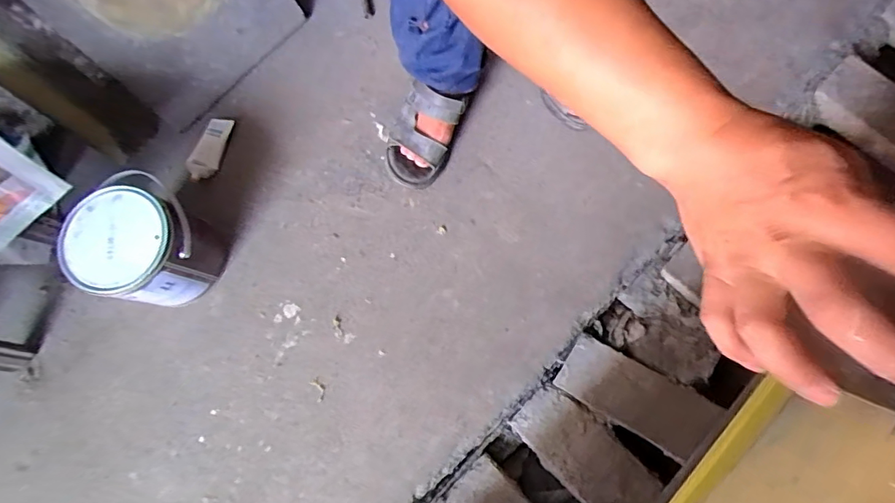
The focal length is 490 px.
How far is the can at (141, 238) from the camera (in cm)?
73.3
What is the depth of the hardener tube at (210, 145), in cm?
84.1
